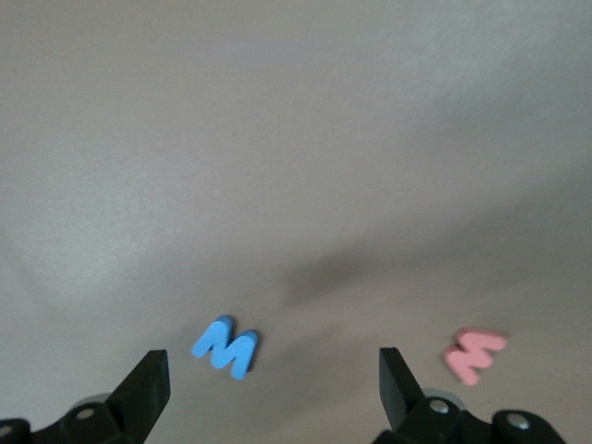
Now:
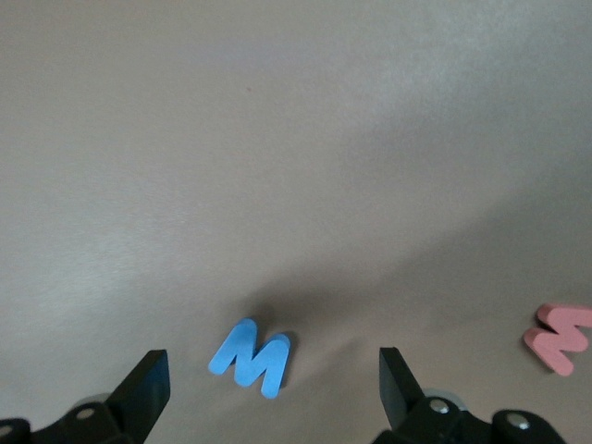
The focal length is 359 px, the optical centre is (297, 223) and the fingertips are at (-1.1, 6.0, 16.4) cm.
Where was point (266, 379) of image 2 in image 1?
[235, 365]
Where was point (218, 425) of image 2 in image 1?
[196, 397]
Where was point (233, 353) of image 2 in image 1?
[211, 342]
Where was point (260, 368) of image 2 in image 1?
[231, 356]
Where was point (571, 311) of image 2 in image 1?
[482, 336]
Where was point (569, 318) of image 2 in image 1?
[480, 341]
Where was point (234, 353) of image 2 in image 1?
[211, 343]
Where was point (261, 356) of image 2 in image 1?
[233, 346]
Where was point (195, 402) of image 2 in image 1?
[179, 377]
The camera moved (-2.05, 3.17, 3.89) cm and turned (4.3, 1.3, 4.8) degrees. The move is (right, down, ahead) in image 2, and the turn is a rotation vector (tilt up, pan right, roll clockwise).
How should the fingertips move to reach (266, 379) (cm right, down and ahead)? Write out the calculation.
In image 1: (235, 365)
Lens distortion: small
Without the rotation = (235, 365) rotated by (-4.3, -1.3, -4.8) degrees = (238, 403)
Disparity in x = 238 − 266 = -28 px
Pixels from centre = 238 − 297 = -59 px
Depth = (focal length × move right − pixels from centre × move ahead) / disparity = (359 × (-2.05) − (-59) × 3.89) / (-28) = (-735.95 − (-229.51)) / (-28) = -506.44 / (-28) = 18.1 cm
Right of the camera = (x − centre x) × depth / focal length = (266 − 297) × 18.1 / 359 = -1.6 cm
Down from the camera = (y − centre y) × depth / focal length = (379 − 223) × 18.1 / 359 = 7.9 cm
From the fingertips = (right, down, depth) − fingertips = (-1.6, 7.9, 18.1) − (-1.1, 6.0, 16.4) = (-0.5, 1.9, 1.7) cm
Between the fingers? no
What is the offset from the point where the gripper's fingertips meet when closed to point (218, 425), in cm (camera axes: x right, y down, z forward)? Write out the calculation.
In image 1: (196, 397)
Lens distortion: small
Without the rotation = (196, 397) rotated by (-4.3, -1.3, -4.8) degrees = (200, 442)
Disparity in x = 200 − 218 = -18 px
Pixels from centre = 200 − 297 = -97 px
Depth = (focal length × move right − pixels from centre × move ahead) / disparity = (359 × (-2.05) − (-97) × 3.89) / (-18) = (-735.95 − (-377.33)) / (-18) = -358.62 / (-18) = 19.9 cm
Right of the camera ≈ -4.4 cm
Down from the camera ≈ 11.4 cm
From the fingertips = (right, down, depth) − fingertips = (-4.4, 11.4, 19.9) − (-1.1, 6.0, 16.4) = (-3.3, 5.4, 3.5) cm
Between the fingers? no
